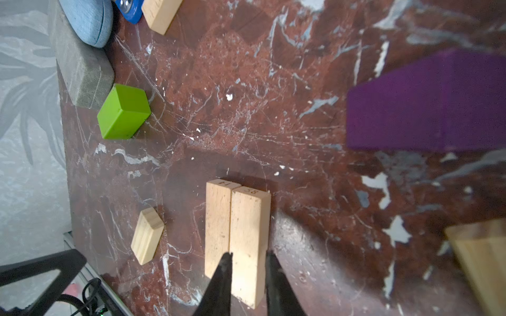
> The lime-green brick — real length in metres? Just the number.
0.066
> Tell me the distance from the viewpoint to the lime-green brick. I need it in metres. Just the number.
0.178
